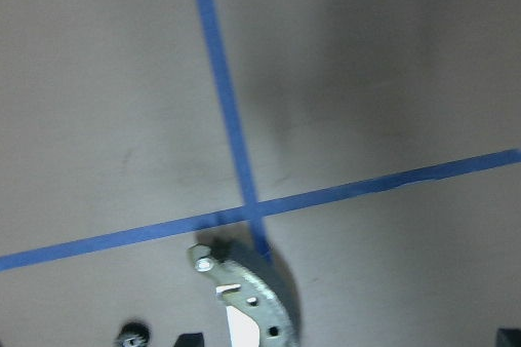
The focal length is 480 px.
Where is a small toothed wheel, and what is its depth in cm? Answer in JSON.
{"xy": [130, 343], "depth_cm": 32.7}
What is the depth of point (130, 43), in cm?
28.1
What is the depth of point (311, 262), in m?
0.325
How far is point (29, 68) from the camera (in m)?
0.281
